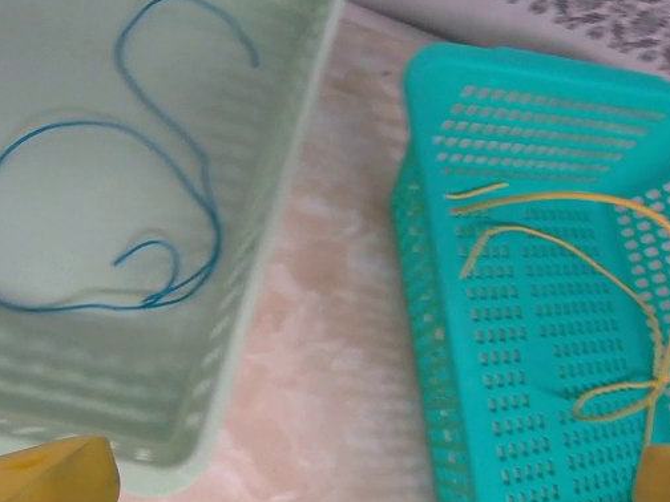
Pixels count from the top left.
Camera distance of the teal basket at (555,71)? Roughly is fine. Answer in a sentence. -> From the look of it, the teal basket at (555,71) is 304 mm from the camera.
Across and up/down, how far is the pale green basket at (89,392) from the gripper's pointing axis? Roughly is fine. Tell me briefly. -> Shift 142 mm left and 93 mm down.
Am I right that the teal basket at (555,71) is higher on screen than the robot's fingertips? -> Yes.
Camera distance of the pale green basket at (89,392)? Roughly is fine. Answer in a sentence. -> From the look of it, the pale green basket at (89,392) is 258 mm from the camera.
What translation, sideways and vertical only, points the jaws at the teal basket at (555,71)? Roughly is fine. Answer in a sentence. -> Relative to where the gripper currently aims, the teal basket at (555,71) lies 104 mm right and 47 mm up.
